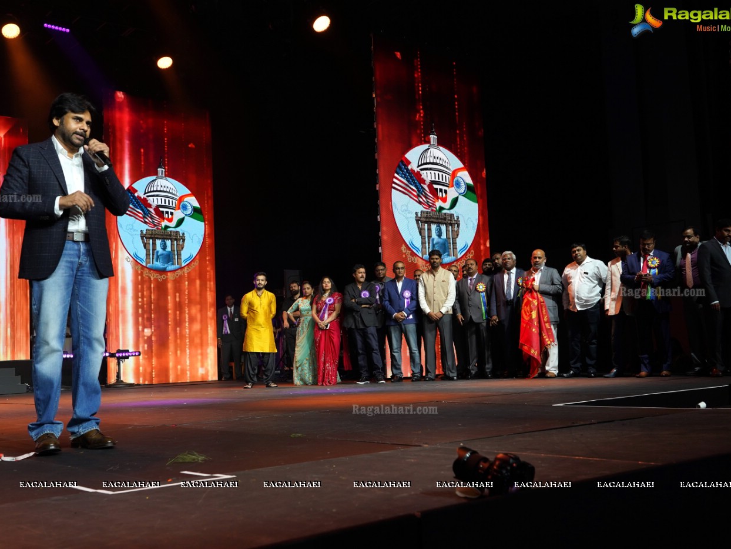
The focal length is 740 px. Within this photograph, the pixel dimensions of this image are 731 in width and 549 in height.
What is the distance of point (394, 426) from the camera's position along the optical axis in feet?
10.5

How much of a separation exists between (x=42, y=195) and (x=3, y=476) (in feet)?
3.53

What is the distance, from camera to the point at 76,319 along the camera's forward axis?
2785mm

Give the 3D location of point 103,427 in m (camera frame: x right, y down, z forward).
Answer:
(-1.32, 0.77, 3.71)

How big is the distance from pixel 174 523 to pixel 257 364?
6.89m

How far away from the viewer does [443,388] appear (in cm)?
629

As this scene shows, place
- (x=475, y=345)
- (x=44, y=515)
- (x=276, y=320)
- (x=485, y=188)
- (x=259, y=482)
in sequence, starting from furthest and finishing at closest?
(x=276, y=320) → (x=485, y=188) → (x=475, y=345) → (x=259, y=482) → (x=44, y=515)

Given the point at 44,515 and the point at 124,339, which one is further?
the point at 124,339

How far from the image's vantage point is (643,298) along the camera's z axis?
23.3 ft

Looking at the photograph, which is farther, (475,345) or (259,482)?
(475,345)

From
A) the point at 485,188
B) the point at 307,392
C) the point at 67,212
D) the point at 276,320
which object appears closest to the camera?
the point at 67,212

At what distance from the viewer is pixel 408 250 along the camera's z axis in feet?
29.9

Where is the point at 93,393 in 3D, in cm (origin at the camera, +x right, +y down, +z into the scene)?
(-104, 46, 282)

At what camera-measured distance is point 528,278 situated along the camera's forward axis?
7.98 metres

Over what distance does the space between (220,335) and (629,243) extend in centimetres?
716

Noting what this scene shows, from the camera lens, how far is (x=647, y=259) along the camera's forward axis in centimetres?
713

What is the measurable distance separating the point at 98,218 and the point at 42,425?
0.80 meters

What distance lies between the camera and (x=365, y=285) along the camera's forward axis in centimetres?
880

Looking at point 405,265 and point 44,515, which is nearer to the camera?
point 44,515

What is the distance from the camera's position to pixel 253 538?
1.28 meters

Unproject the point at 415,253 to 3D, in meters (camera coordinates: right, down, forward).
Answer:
(0.62, -0.26, 9.18)

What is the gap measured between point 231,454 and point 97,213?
1109 millimetres

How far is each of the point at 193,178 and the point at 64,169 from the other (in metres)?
8.71
